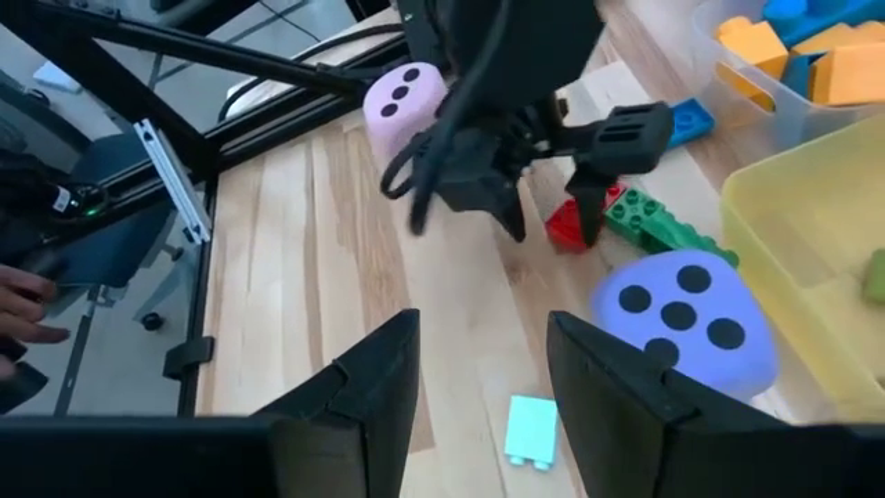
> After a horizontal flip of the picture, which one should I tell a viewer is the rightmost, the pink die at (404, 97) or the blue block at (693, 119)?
the pink die
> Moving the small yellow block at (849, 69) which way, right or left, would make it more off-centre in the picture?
right
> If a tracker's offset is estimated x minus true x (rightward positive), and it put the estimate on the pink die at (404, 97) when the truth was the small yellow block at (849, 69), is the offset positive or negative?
negative
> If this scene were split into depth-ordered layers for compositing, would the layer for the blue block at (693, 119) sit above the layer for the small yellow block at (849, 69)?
no
